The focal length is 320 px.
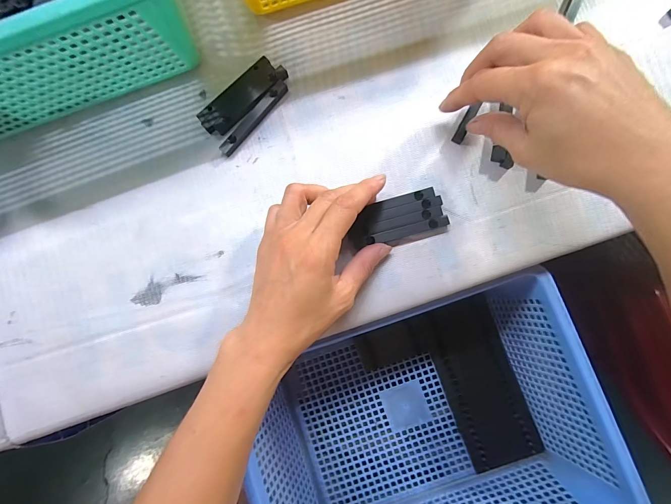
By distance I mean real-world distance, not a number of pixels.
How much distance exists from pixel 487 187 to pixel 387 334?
7.57 inches

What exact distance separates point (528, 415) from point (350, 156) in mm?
337

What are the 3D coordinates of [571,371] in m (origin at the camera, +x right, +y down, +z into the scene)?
(0.204, 0.103, 0.276)

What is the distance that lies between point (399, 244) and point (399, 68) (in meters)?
0.145

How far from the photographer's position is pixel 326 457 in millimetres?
361

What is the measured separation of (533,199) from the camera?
0.829 feet

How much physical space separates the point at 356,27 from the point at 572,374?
35.0 centimetres

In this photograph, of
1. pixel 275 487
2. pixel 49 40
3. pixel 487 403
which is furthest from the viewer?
pixel 487 403

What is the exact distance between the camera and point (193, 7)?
0.276m

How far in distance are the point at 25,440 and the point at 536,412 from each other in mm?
482

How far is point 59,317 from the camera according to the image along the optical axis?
0.269 m

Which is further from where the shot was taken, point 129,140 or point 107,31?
point 129,140

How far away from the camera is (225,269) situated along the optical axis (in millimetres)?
262

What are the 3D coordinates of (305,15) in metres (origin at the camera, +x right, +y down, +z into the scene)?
(-0.025, -0.199, 0.270)

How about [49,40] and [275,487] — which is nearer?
[49,40]

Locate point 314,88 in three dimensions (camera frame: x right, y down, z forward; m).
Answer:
(-0.018, -0.136, 0.267)

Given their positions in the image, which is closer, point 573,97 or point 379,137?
point 573,97

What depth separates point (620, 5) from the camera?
0.260 m

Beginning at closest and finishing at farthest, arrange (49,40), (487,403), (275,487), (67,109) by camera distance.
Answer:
(49,40) → (67,109) → (275,487) → (487,403)

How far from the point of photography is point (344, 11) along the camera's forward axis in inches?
10.56

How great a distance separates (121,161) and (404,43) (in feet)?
0.846

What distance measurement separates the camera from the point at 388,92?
0.263m

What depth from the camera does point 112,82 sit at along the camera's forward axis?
0.825 feet
